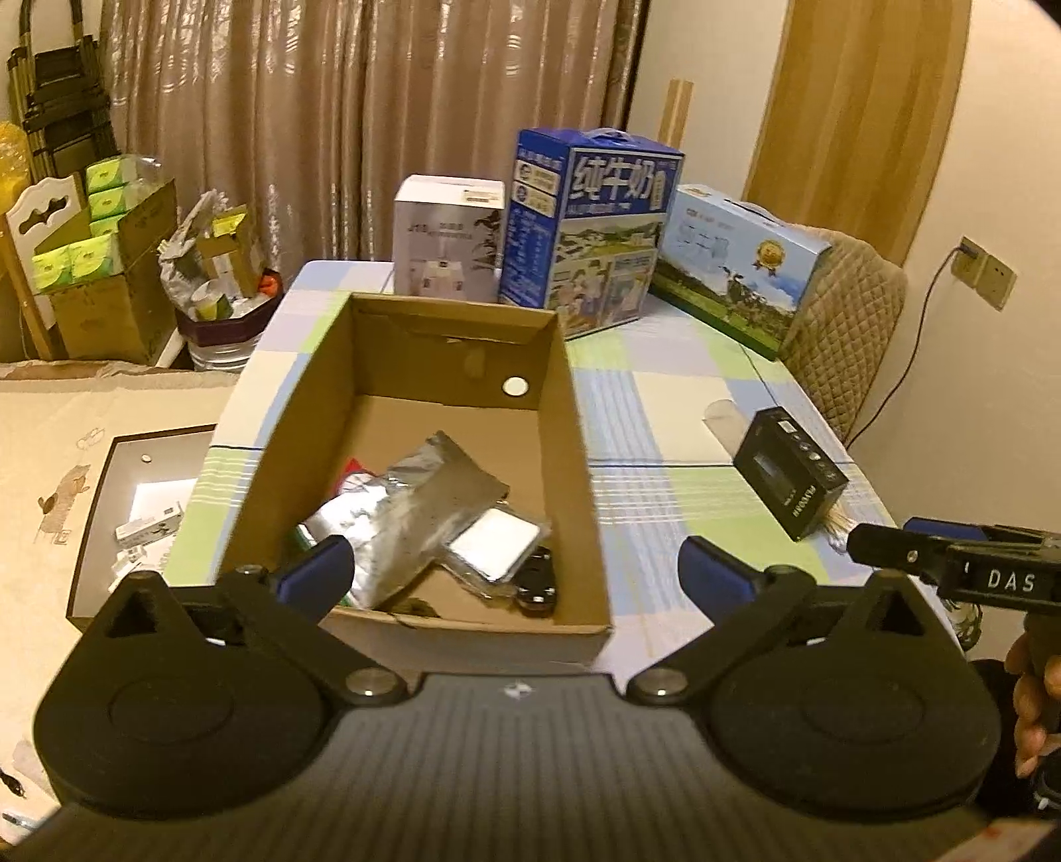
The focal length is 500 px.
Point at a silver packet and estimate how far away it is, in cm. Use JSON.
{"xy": [403, 516], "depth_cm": 36.6}
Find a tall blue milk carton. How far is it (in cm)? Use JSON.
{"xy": [591, 199], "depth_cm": 54.6}
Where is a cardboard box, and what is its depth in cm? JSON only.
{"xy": [738, 267], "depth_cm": 71.1}
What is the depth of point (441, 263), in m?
0.608
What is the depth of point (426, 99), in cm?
131.2
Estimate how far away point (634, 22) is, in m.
1.136
